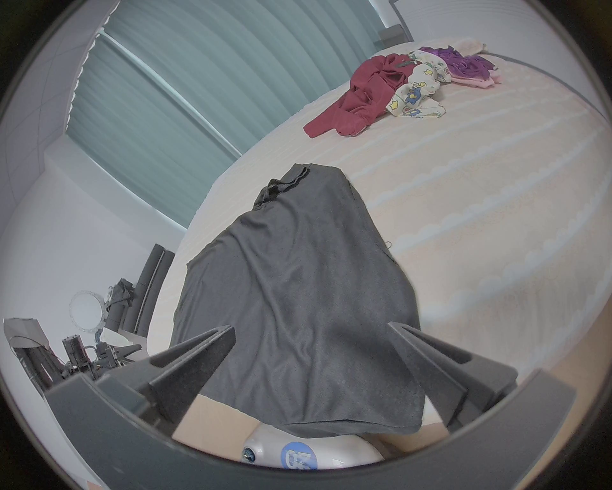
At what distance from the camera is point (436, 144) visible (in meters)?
0.189

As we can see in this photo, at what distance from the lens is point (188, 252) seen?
67.5 centimetres

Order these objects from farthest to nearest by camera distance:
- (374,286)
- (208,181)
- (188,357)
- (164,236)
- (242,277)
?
(164,236), (208,181), (242,277), (374,286), (188,357)

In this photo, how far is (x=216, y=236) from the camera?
0.520 m

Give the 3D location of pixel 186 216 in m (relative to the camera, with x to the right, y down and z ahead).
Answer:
(-1.760, -0.426, 2.109)

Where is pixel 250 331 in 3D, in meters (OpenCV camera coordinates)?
(-0.079, 0.124, 0.215)

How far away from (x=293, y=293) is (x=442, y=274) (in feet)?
0.543

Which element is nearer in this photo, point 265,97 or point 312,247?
point 312,247

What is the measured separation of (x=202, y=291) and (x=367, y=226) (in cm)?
41.1

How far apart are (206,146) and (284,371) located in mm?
1959

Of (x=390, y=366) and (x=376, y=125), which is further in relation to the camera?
(x=376, y=125)

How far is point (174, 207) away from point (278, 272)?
8.414 feet

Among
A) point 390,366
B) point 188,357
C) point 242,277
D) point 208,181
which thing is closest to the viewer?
point 188,357

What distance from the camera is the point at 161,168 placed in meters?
1.458

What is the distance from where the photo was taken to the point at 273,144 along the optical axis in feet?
2.457

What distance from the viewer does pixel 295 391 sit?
0.444 feet

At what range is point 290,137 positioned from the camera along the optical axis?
0.643 meters

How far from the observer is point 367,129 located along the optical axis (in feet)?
1.036

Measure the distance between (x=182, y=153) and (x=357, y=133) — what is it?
6.388 feet

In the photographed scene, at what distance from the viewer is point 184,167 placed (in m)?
1.514

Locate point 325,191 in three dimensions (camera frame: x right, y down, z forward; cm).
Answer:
(3.4, -9.0, 27.1)

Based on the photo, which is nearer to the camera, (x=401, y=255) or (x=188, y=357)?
(x=188, y=357)

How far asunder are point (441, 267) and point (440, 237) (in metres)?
0.033
